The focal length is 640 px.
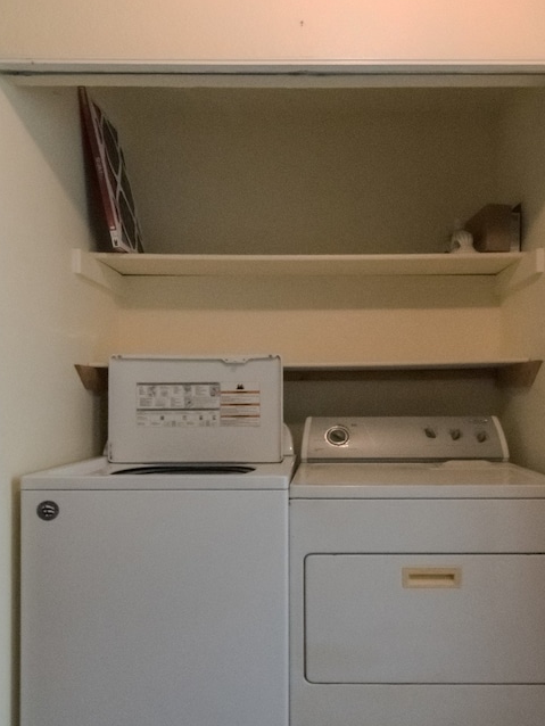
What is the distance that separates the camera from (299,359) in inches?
95.4

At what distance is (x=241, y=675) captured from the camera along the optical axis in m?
1.56

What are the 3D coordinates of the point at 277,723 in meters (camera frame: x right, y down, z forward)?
(0.01, 0.89, 1.56)

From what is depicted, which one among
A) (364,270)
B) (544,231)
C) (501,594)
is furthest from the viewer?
(364,270)

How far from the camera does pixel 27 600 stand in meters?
1.61

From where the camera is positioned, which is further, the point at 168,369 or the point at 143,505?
the point at 168,369

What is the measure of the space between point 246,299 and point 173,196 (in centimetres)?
51

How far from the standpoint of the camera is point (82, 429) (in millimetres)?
2135

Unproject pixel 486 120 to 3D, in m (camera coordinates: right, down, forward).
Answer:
(0.83, -0.94, 2.44)

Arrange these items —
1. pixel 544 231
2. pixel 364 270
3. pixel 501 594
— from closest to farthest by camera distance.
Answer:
pixel 501 594
pixel 544 231
pixel 364 270

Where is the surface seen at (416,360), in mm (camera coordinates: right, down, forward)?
(533, -10, 2322)

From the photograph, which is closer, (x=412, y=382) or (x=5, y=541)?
(x=5, y=541)

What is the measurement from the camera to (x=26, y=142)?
5.70 feet

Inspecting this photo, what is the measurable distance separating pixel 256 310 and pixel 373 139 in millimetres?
818

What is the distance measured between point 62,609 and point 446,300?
1.66 m

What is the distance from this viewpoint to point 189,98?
241 cm

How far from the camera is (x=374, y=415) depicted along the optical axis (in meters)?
2.40

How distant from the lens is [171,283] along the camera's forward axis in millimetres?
2470

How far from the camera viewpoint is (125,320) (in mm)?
2483

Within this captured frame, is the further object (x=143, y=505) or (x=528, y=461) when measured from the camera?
(x=528, y=461)

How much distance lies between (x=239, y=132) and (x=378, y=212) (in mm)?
628

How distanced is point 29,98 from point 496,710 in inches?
77.9

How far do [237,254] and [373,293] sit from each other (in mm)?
549
